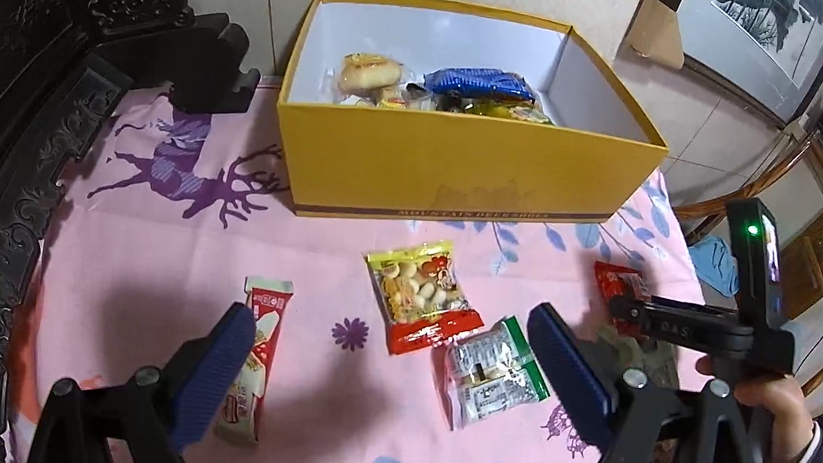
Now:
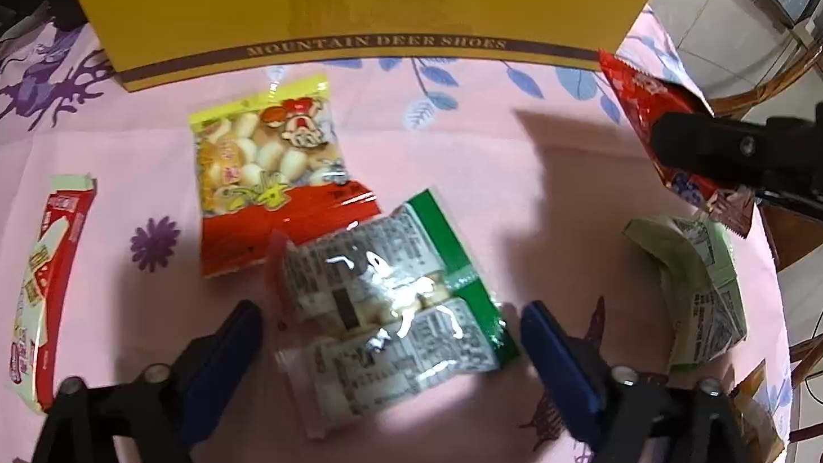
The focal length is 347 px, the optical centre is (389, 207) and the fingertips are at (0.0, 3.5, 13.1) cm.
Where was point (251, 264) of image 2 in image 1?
[421, 350]
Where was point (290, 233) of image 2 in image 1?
[442, 334]
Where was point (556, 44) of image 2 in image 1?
[578, 213]
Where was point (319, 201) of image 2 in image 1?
[455, 319]
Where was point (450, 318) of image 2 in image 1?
[521, 377]
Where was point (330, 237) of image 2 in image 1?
[474, 340]
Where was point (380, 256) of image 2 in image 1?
[495, 349]
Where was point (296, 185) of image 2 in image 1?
[445, 310]
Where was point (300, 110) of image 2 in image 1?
[442, 266]
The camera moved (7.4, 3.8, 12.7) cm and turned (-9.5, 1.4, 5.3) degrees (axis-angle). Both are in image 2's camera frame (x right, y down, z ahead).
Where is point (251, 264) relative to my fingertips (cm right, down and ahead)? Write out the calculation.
Match in image 1: (421, 350)
Lens distortion: too large to triangulate
Estimated depth ≈ 11.6 cm
Right of the camera ≈ -4.9 cm
Down from the camera ≈ 2.1 cm
From the fingertips = (right, down, depth) - fingertips = (-4.9, 2.1, 11.6) - (0.0, 3.5, 13.1) = (-4.9, -1.4, -1.5) cm
Between the fingers? maybe
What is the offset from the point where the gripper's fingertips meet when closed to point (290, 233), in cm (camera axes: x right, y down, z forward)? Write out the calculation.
Match in image 1: (442, 334)
Lens distortion: small
Corrected for the turn = (442, 334) rotated by (9.5, -1.4, -5.3) degrees = (440, 267)
Disparity in x = 440 - 290 = 150 px
Pixels from centre = 440 - 389 = 51 px
Depth = (focal length * move right - pixels from centre * move ahead) / disparity = (347 * 7.4 - 51 * 12.7) / 150 = (2567.8 - 647.7) / 150 = 1920.1 / 150 = 12.8 cm
Right of the camera ≈ -3.8 cm
Down from the camera ≈ 1.0 cm
From the fingertips = (right, down, depth) - fingertips = (-3.8, 1.0, 12.8) - (0.0, 3.5, 13.1) = (-3.8, -2.5, -0.3) cm
Between the fingers? no
